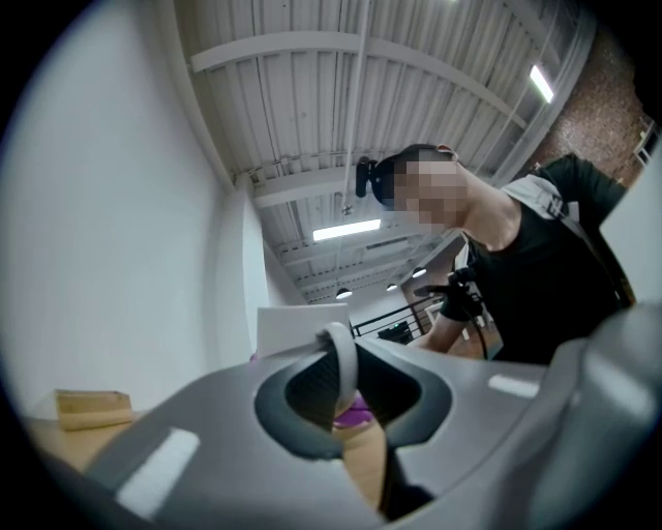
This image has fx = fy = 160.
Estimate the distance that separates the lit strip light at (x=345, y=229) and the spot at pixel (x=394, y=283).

around 3.5 m

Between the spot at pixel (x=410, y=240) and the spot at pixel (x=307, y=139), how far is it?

around 3.6 m

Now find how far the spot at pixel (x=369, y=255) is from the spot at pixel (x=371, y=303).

around 1.6 m

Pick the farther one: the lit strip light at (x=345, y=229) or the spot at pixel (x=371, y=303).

the spot at pixel (x=371, y=303)

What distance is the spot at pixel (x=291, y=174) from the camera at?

around 1.8 m

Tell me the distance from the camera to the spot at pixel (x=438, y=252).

around 4.5 m

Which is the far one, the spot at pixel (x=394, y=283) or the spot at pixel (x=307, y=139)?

the spot at pixel (x=394, y=283)

